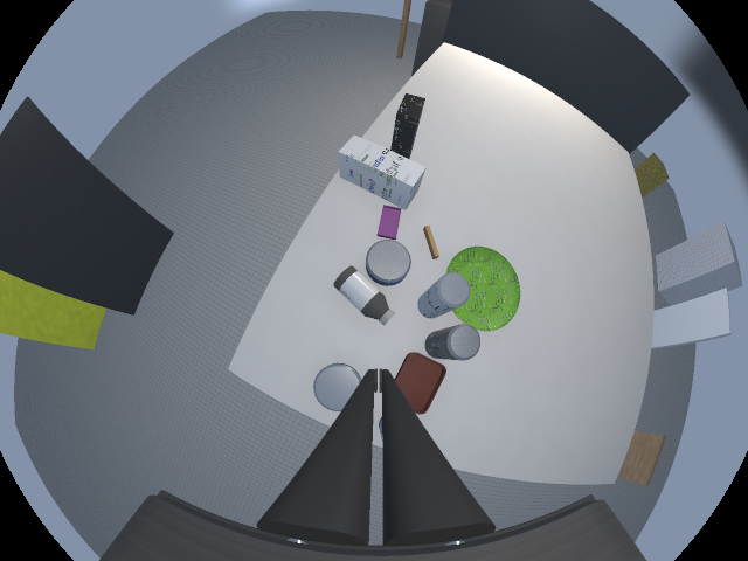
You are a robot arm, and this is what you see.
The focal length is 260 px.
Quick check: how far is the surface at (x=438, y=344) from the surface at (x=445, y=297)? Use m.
0.078
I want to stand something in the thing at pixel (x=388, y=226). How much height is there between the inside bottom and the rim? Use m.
0.008
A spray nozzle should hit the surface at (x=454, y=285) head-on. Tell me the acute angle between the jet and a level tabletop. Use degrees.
90
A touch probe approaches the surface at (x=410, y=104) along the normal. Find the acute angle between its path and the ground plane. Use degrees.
90
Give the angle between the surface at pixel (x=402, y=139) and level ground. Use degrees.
90
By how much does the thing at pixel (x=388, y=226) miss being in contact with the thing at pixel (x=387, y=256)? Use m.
0.016
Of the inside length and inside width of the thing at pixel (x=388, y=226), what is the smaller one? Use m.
0.036
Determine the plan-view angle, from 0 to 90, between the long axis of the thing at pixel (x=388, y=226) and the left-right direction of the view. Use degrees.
79
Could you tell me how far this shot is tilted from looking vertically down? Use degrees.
16
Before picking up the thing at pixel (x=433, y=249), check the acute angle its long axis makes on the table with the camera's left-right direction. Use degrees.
77
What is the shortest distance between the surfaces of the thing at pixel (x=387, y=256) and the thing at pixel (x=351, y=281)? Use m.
0.011
